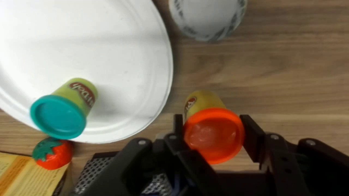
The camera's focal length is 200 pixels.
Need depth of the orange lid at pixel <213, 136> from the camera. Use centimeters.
16.1
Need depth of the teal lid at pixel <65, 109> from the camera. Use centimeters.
18.8
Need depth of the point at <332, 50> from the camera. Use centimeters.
20.0
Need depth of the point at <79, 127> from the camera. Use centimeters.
20.0
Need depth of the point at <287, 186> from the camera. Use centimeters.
7.6
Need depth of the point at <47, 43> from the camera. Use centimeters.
20.5
